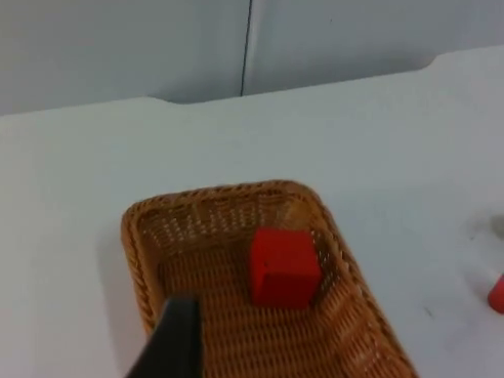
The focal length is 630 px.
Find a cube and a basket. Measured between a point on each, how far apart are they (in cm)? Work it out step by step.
Cube: at (284, 265), depth ≈ 52.9 cm
Basket: at (140, 225), depth ≈ 56.5 cm
Offset across the image ≈ 12.7 cm
Depth offset = 56.5 − 52.9 = 3.6 cm
Straight-line distance = √(offset across the image² + depth offset²) = √(12.7² + 3.6²) = 13.2 cm
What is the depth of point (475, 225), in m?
0.66
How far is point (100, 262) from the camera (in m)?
0.60
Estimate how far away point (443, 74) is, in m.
0.87
